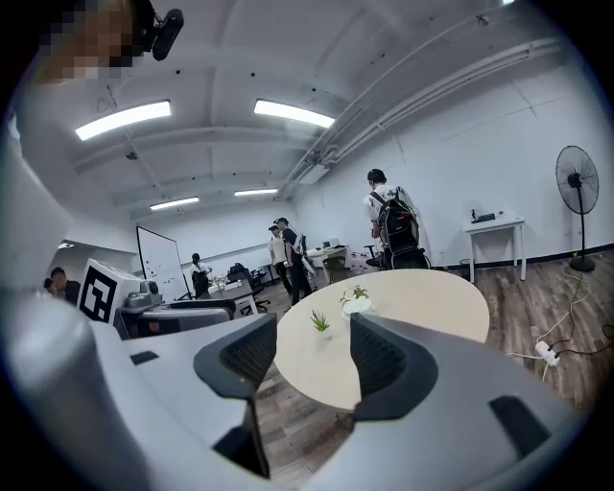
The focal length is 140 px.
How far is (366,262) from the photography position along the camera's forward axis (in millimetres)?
2583

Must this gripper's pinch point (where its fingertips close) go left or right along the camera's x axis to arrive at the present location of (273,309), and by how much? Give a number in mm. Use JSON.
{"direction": "left", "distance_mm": 683}

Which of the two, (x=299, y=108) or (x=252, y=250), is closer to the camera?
(x=299, y=108)

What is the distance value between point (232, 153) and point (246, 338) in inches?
143.05

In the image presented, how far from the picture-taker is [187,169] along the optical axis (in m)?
2.44

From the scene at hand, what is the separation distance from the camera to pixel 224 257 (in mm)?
3848

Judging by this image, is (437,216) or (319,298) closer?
(319,298)

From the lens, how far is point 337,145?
292.0 cm

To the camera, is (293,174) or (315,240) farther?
(315,240)

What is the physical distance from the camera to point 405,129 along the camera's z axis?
1991mm

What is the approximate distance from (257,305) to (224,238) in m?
2.34

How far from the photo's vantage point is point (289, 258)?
93.19 inches

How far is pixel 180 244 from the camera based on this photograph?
322.1 cm

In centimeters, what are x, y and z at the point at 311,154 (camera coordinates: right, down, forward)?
(3.7, -197.4, 297.7)

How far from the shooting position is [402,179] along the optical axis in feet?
7.61

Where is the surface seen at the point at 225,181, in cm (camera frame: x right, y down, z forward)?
(-220.0, -159.3, 333.5)

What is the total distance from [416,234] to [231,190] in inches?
164.32

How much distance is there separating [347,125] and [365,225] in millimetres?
2161

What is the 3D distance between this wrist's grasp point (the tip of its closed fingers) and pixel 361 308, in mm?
266

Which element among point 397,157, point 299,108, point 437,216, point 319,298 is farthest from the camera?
point 397,157

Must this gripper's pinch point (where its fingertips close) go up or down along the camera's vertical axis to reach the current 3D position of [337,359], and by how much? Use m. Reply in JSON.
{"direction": "down", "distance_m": 0.315}

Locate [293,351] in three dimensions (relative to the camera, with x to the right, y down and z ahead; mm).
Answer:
(-61, 406, 460)

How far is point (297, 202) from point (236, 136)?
306.9 cm

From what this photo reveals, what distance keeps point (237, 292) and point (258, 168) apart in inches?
127.16

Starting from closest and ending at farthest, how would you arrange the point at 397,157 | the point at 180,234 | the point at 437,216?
1. the point at 437,216
2. the point at 397,157
3. the point at 180,234

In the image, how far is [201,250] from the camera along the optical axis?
138.54 inches

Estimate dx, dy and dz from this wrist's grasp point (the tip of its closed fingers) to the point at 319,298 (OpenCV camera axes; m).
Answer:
(0.073, 0.313, 0.791)
